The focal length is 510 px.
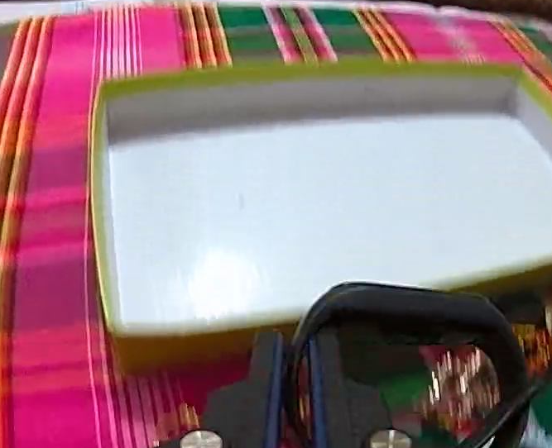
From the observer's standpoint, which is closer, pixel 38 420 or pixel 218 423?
pixel 218 423

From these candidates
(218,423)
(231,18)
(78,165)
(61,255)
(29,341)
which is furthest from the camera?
(231,18)

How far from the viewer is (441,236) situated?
0.24m

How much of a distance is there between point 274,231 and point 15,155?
0.15 m

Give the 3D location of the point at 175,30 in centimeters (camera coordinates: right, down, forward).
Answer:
(-7.3, -13.9, 34.4)

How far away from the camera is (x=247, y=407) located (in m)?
0.09

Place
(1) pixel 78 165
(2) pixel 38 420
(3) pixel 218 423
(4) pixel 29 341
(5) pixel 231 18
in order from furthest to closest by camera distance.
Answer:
(5) pixel 231 18 → (1) pixel 78 165 → (4) pixel 29 341 → (2) pixel 38 420 → (3) pixel 218 423

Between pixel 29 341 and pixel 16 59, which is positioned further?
pixel 16 59

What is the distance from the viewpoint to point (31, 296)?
19.7 centimetres

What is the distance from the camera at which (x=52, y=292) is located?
20.1cm

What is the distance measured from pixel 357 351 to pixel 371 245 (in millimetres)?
56

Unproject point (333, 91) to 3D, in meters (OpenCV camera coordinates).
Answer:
(0.034, -0.079, 0.293)

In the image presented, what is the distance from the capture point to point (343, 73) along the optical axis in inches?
11.40

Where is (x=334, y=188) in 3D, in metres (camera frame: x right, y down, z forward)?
(0.030, -0.018, 0.258)

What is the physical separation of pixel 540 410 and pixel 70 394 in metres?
0.19

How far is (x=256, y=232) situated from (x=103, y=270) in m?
0.08

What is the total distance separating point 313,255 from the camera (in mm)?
229

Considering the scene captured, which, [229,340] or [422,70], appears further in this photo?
[422,70]

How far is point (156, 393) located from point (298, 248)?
0.299 feet

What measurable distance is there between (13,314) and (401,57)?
1.021ft

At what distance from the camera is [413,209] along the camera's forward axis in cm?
25.5

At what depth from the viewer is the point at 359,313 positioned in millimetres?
123

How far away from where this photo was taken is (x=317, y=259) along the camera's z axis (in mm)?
228
